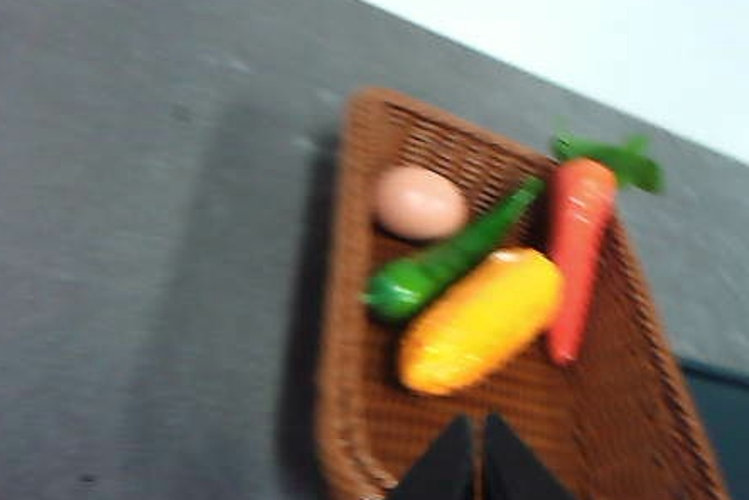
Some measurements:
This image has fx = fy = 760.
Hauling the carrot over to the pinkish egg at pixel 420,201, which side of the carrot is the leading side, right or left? Left.
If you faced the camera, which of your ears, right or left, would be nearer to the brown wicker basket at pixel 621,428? Left.
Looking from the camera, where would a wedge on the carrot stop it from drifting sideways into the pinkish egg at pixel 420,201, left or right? Left.
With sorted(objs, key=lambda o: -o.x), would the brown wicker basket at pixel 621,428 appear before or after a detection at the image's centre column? Before.
